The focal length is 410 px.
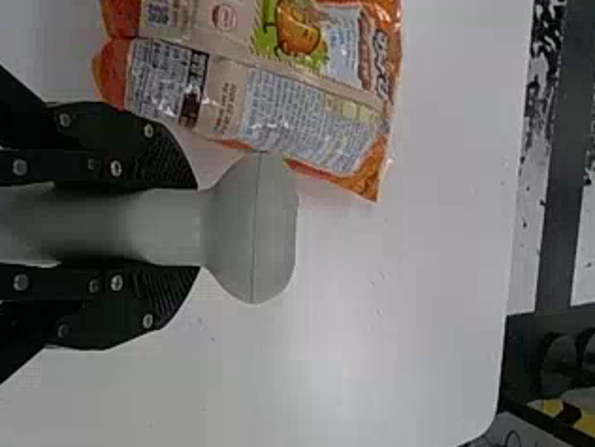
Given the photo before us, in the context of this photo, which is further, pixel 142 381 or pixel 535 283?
pixel 535 283

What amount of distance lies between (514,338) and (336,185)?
5.900 feet

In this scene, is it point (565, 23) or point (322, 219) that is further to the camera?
point (565, 23)

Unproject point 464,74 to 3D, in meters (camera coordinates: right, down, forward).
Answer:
(0.182, -0.162, 0.432)

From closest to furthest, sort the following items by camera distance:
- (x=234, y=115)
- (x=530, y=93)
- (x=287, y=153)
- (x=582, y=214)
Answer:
(x=234, y=115) < (x=287, y=153) < (x=530, y=93) < (x=582, y=214)

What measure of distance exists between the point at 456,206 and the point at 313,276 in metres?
0.193

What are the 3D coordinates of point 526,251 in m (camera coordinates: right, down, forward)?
(1.026, 0.127, 1.759)

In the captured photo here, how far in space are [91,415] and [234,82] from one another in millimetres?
242

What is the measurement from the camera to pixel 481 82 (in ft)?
1.458

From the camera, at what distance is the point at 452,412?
47.0 cm

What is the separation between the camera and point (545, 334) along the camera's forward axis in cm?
190.1

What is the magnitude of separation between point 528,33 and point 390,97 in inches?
11.21

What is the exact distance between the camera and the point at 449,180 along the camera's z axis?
0.434 metres

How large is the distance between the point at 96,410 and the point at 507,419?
6.650 feet

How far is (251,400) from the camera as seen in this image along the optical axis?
1.131 feet

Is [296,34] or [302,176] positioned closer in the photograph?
[296,34]

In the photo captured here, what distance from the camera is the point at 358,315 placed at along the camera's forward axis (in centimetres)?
39.0

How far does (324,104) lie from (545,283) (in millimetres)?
1997

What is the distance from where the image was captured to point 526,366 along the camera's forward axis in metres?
1.850

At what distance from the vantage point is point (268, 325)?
345 mm

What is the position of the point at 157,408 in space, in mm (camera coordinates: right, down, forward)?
(-103, 136, 308)

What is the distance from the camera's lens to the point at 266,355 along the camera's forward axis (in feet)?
1.139

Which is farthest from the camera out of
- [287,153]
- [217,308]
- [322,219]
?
[322,219]
